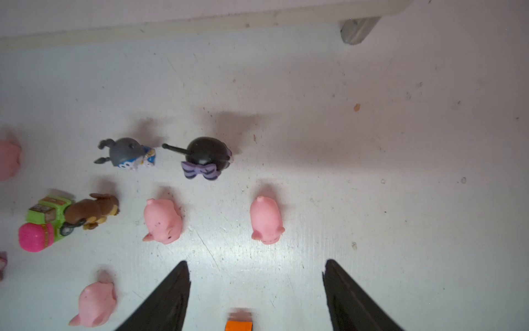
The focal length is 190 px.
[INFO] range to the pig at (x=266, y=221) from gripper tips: 3.5 inches
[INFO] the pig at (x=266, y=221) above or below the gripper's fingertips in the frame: above
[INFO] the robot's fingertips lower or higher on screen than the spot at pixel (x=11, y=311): higher
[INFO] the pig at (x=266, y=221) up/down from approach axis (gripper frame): down 1.6 inches
